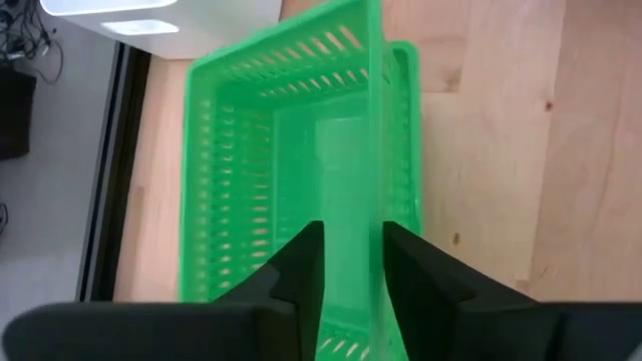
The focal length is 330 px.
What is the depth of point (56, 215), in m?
1.559
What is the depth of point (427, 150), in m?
0.193
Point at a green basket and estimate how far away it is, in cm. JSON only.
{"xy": [302, 153], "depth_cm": 19.9}
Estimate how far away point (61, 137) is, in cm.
158.1
